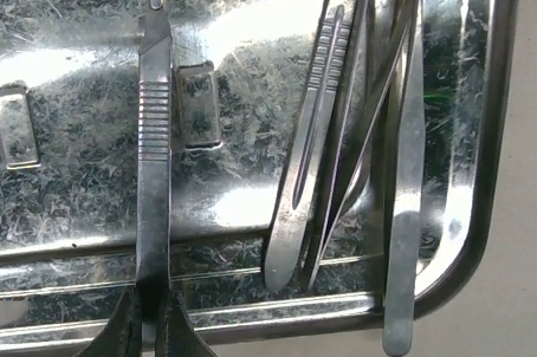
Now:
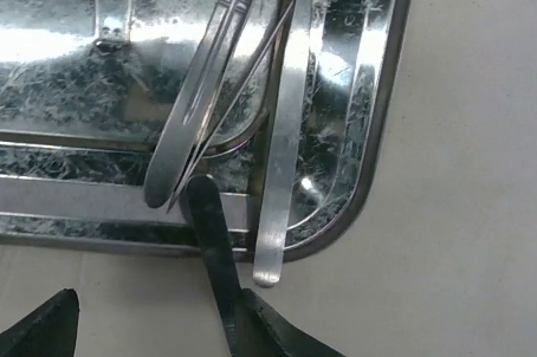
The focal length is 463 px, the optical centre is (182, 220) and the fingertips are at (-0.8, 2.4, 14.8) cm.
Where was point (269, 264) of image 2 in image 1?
[399, 330]
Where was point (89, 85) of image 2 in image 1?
[185, 187]
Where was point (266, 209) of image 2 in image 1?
[392, 279]
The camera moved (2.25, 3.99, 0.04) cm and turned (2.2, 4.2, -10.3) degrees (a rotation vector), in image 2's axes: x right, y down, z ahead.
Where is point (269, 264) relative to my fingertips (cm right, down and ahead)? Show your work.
Same point in image 1: (399, 330)
Lens distortion: small
With the camera's turn undone = (399, 330) rotated by (-2.2, -4.2, 10.3) degrees = (337, 379)
Disparity in y = 379 − 264 = 115 px
Pixels from centre = 379 − 220 = 159 px
Depth = (focal length × move down − pixels from centre × move ahead) / disparity = (463 × 3.99 − 159 × 0.04) / 115 = (1847.37 − 6.36) / 115 = 1841.01 / 115 = 16.0 cm
Right of the camera = (x − centre x) × depth / focal length = (269 − 182) × 16.0 / 463 = 3.0 cm
Down from the camera = (y − centre y) × depth / focal length = (264 − 220) × 16.0 / 463 = 1.5 cm
Offset = (right, down, depth) − fingertips = (3.0, 1.5, 16.0) − (-0.8, 2.4, 14.8) = (3.8, -0.9, 1.2) cm
Between the fingers? maybe
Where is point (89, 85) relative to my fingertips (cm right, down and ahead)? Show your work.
Same point in image 1: (185, 187)
Lens distortion: small
With the camera's turn undone = (185, 187) rotated by (-2.2, -4.2, 10.3) degrees = (155, 203)
Disparity in y = 203 − 85 = 118 px
Pixels from centre = 203 − 220 = -17 px
Depth = (focal length × move down − pixels from centre × move ahead) / disparity = (463 × 3.99 − (-17) × 0.04) / 118 = (1847.37 − (-0.68)) / 118 = 1848.05 / 118 = 15.7 cm
Right of the camera = (x − centre x) × depth / focal length = (89 − 182) × 15.7 / 463 = -3.2 cm
Down from the camera = (y − centre y) × depth / focal length = (85 − 220) × 15.7 / 463 = -4.6 cm
Offset = (right, down, depth) − fingertips = (-3.2, -4.6, 15.7) − (-0.8, 2.4, 14.8) = (-2.4, -7.0, 0.9) cm
Between the fingers? no
